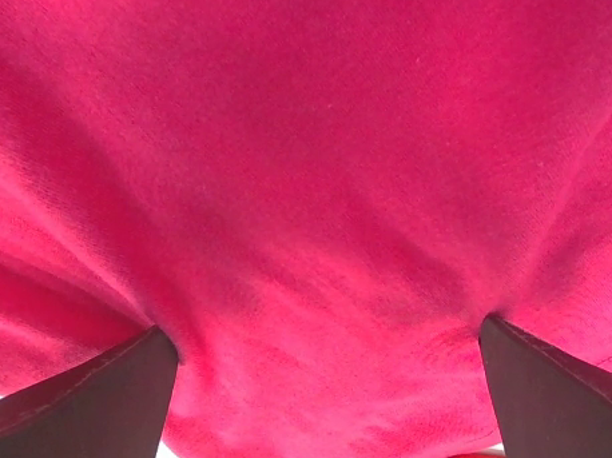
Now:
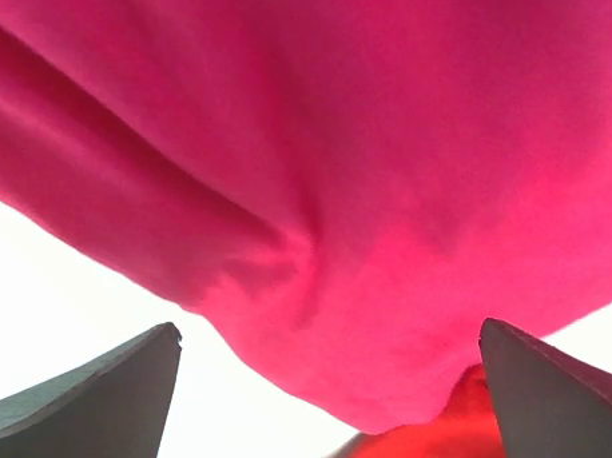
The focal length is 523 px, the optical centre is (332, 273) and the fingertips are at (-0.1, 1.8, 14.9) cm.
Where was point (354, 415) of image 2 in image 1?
out of view
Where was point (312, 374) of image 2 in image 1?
out of view
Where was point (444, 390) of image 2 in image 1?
out of view
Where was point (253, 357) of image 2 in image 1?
[195, 455]
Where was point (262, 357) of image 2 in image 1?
[205, 455]
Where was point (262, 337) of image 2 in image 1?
[200, 437]
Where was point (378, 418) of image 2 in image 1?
out of view
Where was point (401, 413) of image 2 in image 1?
out of view
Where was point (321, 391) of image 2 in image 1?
out of view
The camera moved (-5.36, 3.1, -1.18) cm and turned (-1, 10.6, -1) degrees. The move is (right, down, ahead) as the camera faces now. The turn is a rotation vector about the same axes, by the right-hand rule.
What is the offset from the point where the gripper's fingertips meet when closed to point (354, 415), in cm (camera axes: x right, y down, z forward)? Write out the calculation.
Match in image 1: out of view, so can't triangulate
Depth by eye: about 22.7 cm
Right of the camera = (x - centre x) * depth / focal length = (354 - 332) * 22.7 / 523 = 1.0 cm
Down from the camera = (y - centre y) * depth / focal length = (415 - 273) * 22.7 / 523 = 6.2 cm
From the fingertips = (right, down, depth) - fingertips = (1.0, 6.2, 22.7) - (-0.1, 1.8, 14.9) = (1.1, 4.4, 7.8) cm
Between the fingers? no
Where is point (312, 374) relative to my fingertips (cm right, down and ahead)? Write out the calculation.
Match in image 1: out of view, so can't triangulate
Depth by eye: about 20.3 cm
Right of the camera = (x - centre x) * depth / focal length = (312 - 332) * 20.3 / 523 = -0.8 cm
Down from the camera = (y - centre y) * depth / focal length = (374 - 273) * 20.3 / 523 = 3.9 cm
From the fingertips = (right, down, depth) - fingertips = (-0.8, 3.9, 20.3) - (-0.1, 1.8, 14.9) = (-0.7, 2.1, 5.4) cm
Between the fingers? no
